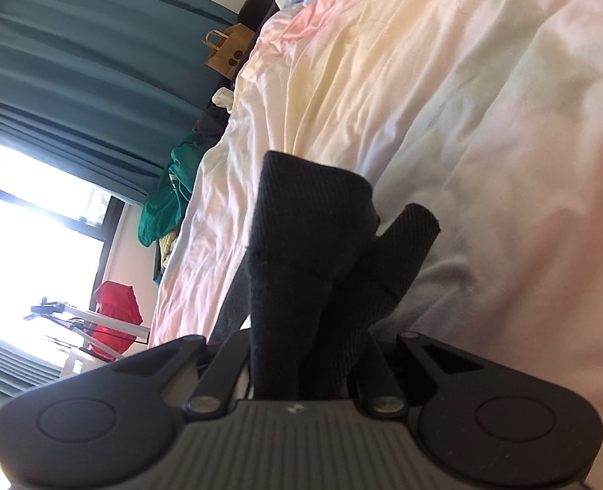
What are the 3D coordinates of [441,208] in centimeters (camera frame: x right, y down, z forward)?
(7.3, -1.9, 15.3)

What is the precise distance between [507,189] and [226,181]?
1.574 feet

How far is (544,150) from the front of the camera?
0.100 m

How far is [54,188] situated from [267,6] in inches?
63.56

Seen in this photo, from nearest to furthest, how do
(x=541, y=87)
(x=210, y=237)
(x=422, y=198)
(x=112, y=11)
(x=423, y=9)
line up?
1. (x=541, y=87)
2. (x=422, y=198)
3. (x=423, y=9)
4. (x=210, y=237)
5. (x=112, y=11)

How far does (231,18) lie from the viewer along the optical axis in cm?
155.9

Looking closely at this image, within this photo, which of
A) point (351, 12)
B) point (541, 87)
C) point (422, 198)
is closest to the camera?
point (541, 87)

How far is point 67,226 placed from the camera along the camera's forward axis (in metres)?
1.559

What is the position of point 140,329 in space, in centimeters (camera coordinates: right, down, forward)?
(-68.7, 36.3, 119.2)

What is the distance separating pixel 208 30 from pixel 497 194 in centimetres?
200.8

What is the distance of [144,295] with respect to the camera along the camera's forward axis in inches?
67.37

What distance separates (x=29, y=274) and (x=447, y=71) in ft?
7.724

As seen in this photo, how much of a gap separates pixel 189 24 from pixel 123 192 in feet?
3.552

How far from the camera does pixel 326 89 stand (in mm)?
327

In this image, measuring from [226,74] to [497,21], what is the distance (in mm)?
1611

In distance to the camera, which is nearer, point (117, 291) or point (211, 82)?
point (117, 291)

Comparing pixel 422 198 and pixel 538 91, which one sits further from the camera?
pixel 422 198

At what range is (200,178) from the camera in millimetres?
611

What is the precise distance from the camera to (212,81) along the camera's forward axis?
1615 millimetres

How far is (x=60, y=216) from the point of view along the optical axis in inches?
60.16

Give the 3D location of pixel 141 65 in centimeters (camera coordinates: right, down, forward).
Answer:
(-90.9, -101.8, 140.9)

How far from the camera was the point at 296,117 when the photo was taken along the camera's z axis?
0.365 meters

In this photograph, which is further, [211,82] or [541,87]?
[211,82]
